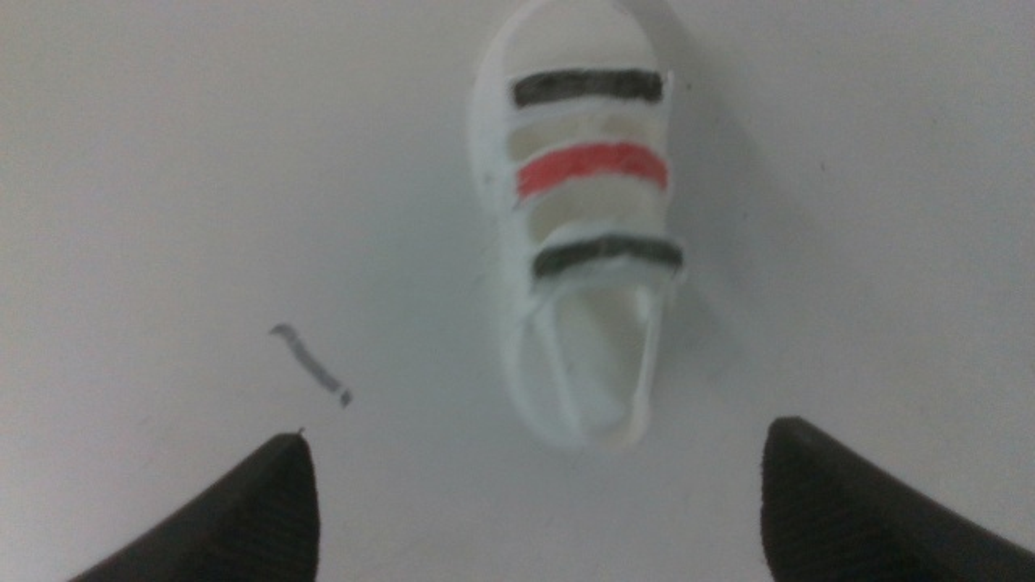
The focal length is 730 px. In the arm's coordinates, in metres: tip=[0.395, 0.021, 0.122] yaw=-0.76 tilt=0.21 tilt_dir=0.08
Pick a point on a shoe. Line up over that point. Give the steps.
Shoe: at (586, 243)
Going straight down, the gripper lands at: (484, 305)
Gap right in the picture ≈ 0.024 m
Gap up in the picture ≈ 0.024 m
Picture right, in the arm's axes = (cos(yaw), sin(yaw)) = (cos(-0.76), sin(-0.76)) = (0.725, -0.689)
Picture up, in the arm's axes = (-sin(yaw), cos(yaw)) = (0.689, 0.725)
Move = gap right × picture right + gap up × picture up = 0.024 × (0.725, -0.689) + 0.024 × (0.689, 0.725) = (0.034, 0.001) m
Goal = tip + move = (0.395, 0.021) + (0.034, 0.001) = (0.429, 0.022) m
Distance to move = √(0.034² + 0.001²) = 0.034 m
Lined up before the move (within 0.02 m)? 0.034 ≥ 0.02, so no
